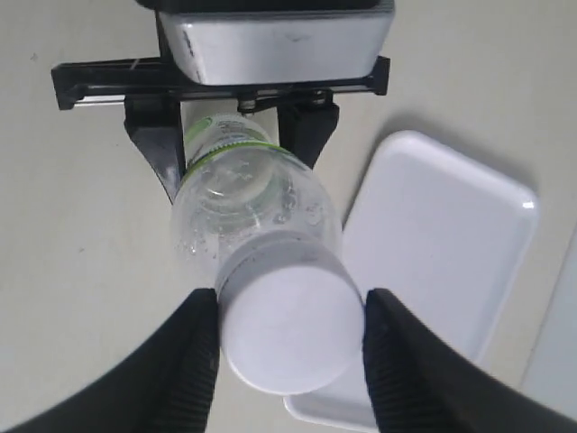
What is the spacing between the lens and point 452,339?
1.457ft

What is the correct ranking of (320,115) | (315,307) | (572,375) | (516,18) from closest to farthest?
(315,307) → (320,115) → (516,18) → (572,375)

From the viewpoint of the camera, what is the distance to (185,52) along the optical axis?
0.462ft

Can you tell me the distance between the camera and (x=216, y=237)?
155mm

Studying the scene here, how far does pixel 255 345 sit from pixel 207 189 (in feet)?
0.291

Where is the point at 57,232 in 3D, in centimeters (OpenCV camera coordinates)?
(-15.6, 2.3, 30.4)

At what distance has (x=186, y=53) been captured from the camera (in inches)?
5.55

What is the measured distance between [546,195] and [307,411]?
0.466m

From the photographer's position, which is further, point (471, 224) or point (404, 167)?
point (471, 224)

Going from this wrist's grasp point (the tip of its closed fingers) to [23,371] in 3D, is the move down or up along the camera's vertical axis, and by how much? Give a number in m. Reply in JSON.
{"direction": "down", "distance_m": 0.087}

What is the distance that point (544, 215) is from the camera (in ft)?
1.521

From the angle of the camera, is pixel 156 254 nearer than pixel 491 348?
Yes

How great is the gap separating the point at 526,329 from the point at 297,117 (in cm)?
40.0

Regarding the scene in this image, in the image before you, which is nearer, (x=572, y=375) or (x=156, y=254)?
(x=156, y=254)

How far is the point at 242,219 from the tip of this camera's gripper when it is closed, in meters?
0.046

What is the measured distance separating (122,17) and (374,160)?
21.4 centimetres

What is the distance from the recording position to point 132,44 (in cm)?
29.9

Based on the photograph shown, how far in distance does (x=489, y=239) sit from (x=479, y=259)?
22 mm

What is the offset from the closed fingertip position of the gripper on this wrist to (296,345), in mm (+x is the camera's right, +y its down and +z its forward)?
(0, 0, -19)

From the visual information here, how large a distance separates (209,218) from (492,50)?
34.2 cm

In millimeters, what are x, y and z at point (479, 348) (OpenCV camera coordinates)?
(198, 155, 463)

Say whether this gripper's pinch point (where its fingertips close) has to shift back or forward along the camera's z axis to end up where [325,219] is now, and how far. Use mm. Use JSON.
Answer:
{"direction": "forward", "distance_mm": 40}

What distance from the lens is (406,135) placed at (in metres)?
0.373

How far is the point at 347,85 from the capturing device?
0.764 ft

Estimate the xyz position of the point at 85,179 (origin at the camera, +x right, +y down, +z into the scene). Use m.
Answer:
(-0.137, -0.012, 0.303)

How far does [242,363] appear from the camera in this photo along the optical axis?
0.264 feet

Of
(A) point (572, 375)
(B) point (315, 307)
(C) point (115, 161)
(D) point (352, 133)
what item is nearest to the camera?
(B) point (315, 307)
